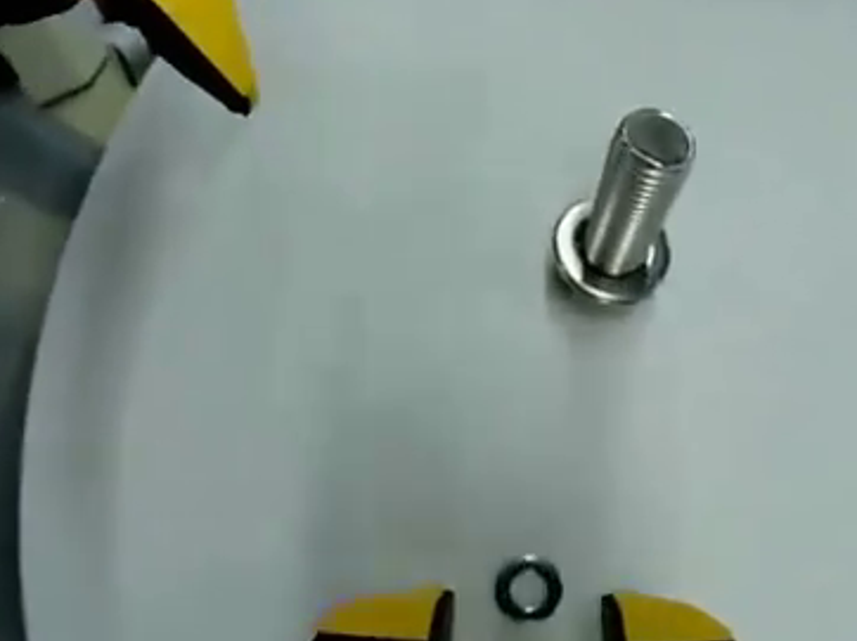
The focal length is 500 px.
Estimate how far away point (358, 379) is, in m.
0.149
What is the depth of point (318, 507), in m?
0.138
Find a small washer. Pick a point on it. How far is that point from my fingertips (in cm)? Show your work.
Where the fingertips would meet: at (520, 608), depth ≈ 12.5 cm
Small washer: at (531, 587), depth ≈ 13.3 cm
Ahead = object depth - fingertip depth = 13.3 - 12.5 = 0.8 cm
Right of the fingertips ≈ 0.3 cm
Down from the fingertips ≈ -0.3 cm
Distance = √(ahead² + right² + down²) = √(0.8² + 0.3² + (-0.3)²) = 0.9 cm
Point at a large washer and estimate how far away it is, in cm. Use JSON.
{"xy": [611, 280], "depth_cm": 14.1}
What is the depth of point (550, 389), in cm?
14.8
